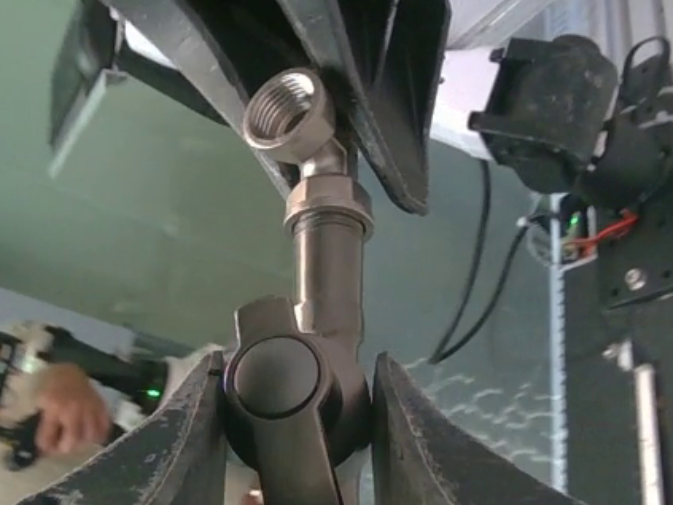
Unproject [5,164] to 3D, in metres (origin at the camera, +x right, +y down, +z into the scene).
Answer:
(-0.814, -0.214, 1.661)

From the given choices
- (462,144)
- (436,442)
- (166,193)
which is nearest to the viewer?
(436,442)

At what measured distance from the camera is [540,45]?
44.8 cm

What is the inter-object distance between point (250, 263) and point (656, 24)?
1.447 m

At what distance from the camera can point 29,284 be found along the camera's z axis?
2010 mm

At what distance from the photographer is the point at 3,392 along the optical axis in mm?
959

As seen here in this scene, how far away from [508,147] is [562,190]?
0.052 metres

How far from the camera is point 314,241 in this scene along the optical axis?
0.598 feet

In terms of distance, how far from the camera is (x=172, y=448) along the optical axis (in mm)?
91

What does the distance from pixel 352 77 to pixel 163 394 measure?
36.52 inches

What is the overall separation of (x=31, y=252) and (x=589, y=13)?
5.483ft

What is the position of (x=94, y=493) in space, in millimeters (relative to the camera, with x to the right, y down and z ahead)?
(-27, 27, 75)

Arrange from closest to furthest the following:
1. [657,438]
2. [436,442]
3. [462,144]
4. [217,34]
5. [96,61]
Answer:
[436,442]
[217,34]
[657,438]
[462,144]
[96,61]

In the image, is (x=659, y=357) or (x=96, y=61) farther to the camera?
(x=96, y=61)

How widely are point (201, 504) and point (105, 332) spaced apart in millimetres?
1960

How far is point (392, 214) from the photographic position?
0.828m

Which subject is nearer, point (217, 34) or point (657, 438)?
point (217, 34)

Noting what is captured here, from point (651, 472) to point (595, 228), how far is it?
0.616 feet

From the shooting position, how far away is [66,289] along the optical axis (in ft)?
6.652

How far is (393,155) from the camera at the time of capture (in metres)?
0.197

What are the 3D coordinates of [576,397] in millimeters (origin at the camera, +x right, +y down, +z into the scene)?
(172, 105, 495)

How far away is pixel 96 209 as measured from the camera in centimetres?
176.3

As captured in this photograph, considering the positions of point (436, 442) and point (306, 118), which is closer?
point (436, 442)
